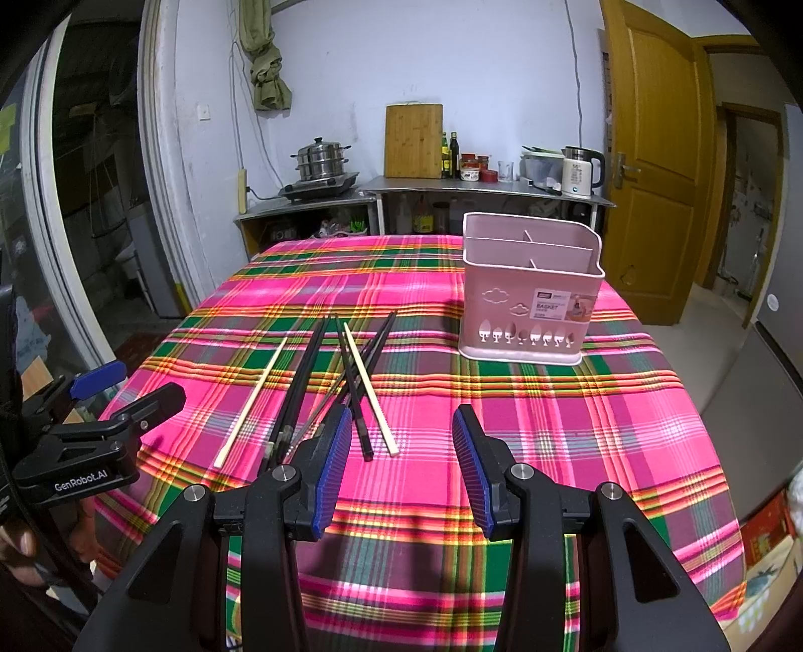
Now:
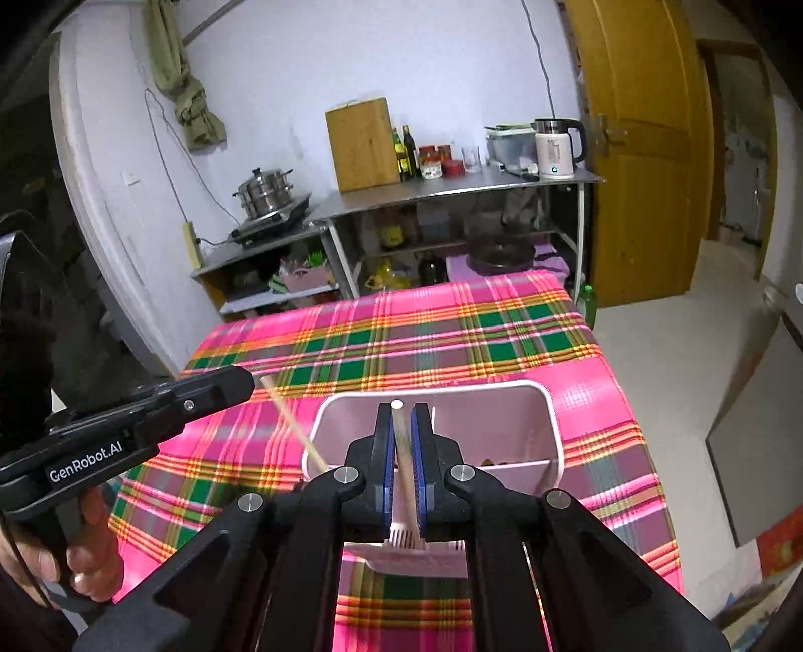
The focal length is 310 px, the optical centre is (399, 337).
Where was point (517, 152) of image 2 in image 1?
[545, 172]
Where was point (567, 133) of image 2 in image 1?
[590, 162]
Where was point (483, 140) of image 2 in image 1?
[517, 157]
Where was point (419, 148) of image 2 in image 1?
[462, 154]
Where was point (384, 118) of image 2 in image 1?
[438, 122]
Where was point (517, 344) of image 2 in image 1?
hidden
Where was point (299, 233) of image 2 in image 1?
[348, 199]
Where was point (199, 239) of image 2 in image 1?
[249, 189]
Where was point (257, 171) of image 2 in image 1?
[319, 140]
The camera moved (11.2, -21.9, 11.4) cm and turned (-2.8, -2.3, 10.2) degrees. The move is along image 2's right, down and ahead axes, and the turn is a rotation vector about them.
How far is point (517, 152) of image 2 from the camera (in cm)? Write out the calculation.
Same point in image 1: (545, 172)
Lens distortion: too large to triangulate
Depth by eye ≈ 109.0 cm
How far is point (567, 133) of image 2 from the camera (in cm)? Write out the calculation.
Same point in image 1: (590, 162)
Lens distortion: too large to triangulate
Depth by eye ≈ 82.3 cm
